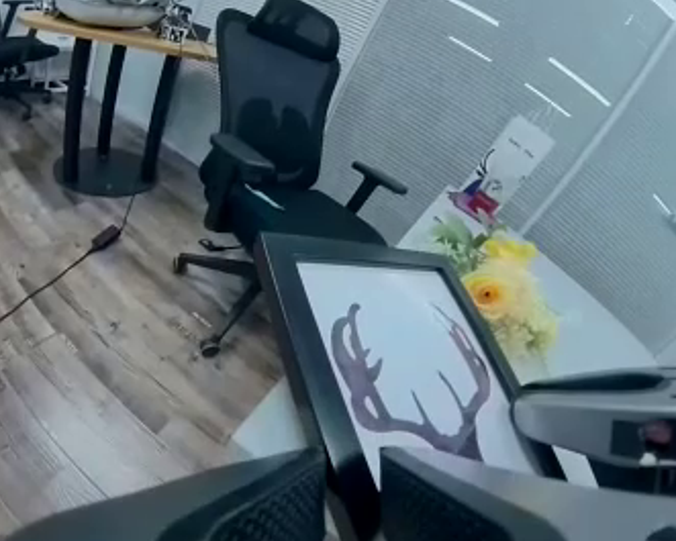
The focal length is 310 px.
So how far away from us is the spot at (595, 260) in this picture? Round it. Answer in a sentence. The spot at (595, 260) appears at a camera distance of 1.15 metres.
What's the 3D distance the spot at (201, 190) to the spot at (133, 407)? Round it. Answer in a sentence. The vector from the spot at (201, 190) to the spot at (133, 407) has a length of 1.29 metres.
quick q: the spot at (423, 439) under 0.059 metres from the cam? nope
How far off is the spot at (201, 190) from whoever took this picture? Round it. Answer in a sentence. The distance from the camera to the spot at (201, 190) comes out to 1.68 metres.
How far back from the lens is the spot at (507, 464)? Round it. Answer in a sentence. Measured from the camera, the spot at (507, 464) is 0.14 metres away.
